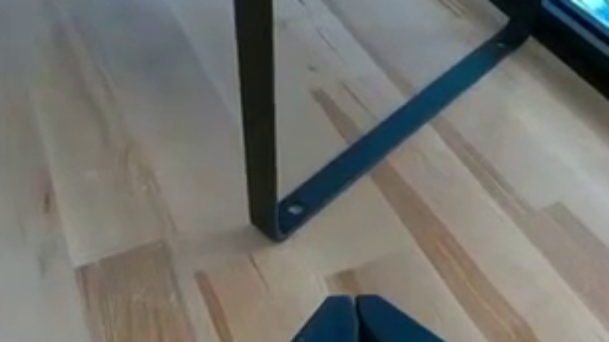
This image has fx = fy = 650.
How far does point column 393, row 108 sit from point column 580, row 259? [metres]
approx. 0.119 m

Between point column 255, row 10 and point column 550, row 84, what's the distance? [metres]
approx. 0.213 m

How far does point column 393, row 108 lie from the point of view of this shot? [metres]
approx. 0.334 m

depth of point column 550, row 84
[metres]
approx. 0.349 m

